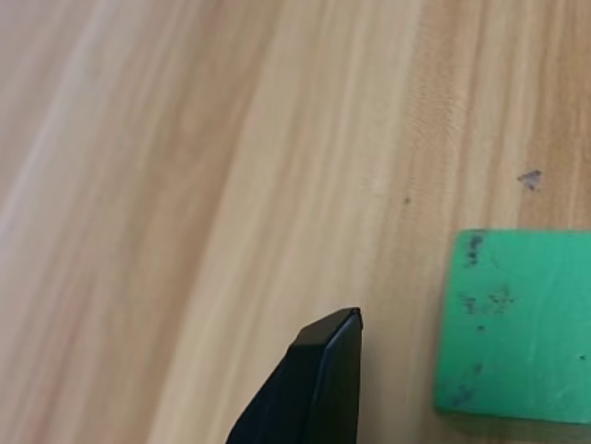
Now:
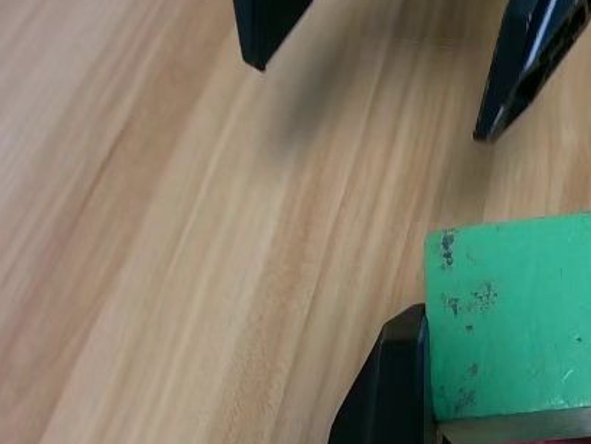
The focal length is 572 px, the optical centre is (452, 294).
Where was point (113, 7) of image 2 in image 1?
out of view
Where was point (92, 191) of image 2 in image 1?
out of view
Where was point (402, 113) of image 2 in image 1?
out of view
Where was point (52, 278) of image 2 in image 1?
[203, 64]
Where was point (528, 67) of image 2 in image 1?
out of view
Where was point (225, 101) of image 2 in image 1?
out of view
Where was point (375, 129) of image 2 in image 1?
out of view
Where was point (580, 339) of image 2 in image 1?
moved
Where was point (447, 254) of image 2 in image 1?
moved
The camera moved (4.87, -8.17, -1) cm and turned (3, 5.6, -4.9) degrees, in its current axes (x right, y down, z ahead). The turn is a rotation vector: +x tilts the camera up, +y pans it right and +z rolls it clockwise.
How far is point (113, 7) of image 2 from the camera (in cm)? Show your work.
Match in image 1: out of view, so can't triangulate
Depth: about 28.0 cm
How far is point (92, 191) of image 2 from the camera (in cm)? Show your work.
Match in image 1: out of view, so can't triangulate
Depth: about 24.2 cm
